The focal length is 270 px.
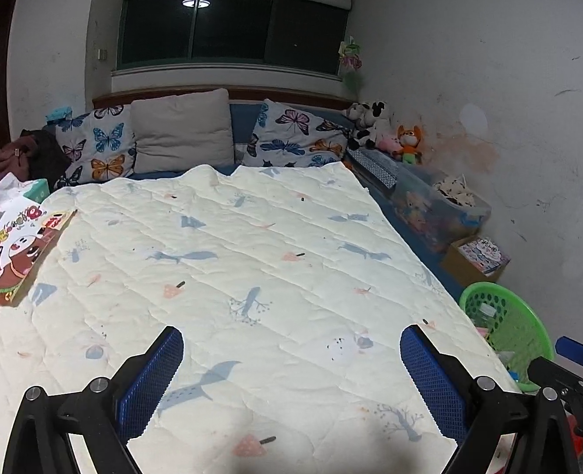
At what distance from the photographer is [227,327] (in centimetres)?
27.9

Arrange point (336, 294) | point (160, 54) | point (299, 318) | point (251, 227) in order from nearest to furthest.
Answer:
point (299, 318)
point (336, 294)
point (251, 227)
point (160, 54)

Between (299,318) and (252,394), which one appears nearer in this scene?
(252,394)

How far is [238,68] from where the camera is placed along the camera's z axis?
75.58 inches

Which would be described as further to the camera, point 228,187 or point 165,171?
point 165,171

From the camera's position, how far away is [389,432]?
0.19 metres

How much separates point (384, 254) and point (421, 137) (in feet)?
4.18

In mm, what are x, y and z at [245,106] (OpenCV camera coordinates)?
(-282, -809, 1509)

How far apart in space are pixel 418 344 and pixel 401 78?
1.85 meters

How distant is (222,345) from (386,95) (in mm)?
1899

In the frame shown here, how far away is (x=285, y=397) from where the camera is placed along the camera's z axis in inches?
8.64

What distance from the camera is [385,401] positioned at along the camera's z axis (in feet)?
0.73

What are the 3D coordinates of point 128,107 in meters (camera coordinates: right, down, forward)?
(-0.957, -0.784, 1.246)

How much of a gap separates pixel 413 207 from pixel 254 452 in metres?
1.15

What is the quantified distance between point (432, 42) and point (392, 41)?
0.41 meters

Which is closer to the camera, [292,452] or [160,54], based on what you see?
[292,452]

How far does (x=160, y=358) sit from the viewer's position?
8.3 centimetres

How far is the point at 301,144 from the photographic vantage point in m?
1.54

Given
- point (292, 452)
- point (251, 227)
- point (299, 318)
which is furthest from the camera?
point (251, 227)

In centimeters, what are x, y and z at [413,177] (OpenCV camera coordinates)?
(53.2, -26.5, 107.9)

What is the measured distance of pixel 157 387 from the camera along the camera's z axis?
0.249 feet

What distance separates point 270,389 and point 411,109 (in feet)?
5.54

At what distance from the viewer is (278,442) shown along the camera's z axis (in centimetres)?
18.1
